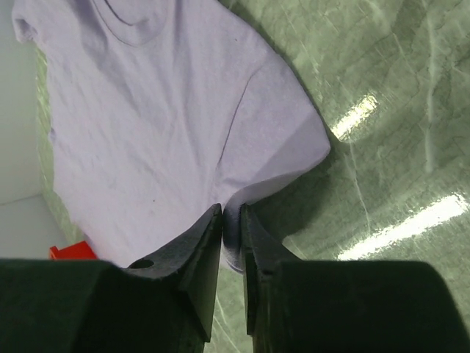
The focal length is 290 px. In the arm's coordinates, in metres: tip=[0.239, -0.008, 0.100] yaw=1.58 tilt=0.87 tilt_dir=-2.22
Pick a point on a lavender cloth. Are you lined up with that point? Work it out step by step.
Lavender cloth: pixel (181, 117)
Where the gripper would land if lowered straight down: (237, 207)
Offset right in the image ≈ -0.159 m
Offset up in the image ≈ 0.014 m
Image right, in the arm's axes = (cos(yaw), sin(yaw)) = (cos(1.58), sin(1.58)) = (-0.009, 1.000)
Image up, in the arm's axes = (-sin(yaw), cos(yaw)) = (-1.000, -0.009)
Move = offset right * image right + offset up * image up = -0.159 * (-0.009, 1.000) + 0.014 * (-1.000, -0.009) = (-0.013, -0.159) m
New position = tip + move = (0.239, -0.008) + (-0.013, -0.159) = (0.226, -0.167) m
Length of the move = sqrt((-0.013)^2 + (-0.159)^2) = 0.160 m
Lined up (within 0.02 m)? 0.160 >= 0.02, so no
